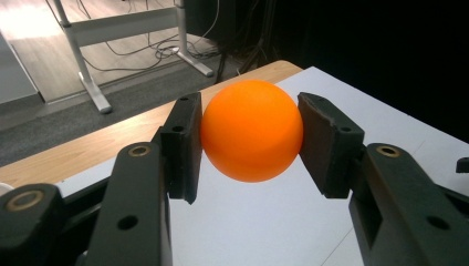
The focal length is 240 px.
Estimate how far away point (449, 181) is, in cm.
38.4
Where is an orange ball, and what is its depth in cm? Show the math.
Position in the image: (251, 125)
Edge pixels: (251, 80), (251, 181)
Size in pixels = 181 - 80 = 101 px
Physical size ≈ 4.5 cm
Depth = focal length · physical size / size in pixels = 240 · 4.5 / 101 = 10.7 cm
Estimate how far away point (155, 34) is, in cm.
240.4
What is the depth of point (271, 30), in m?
1.533
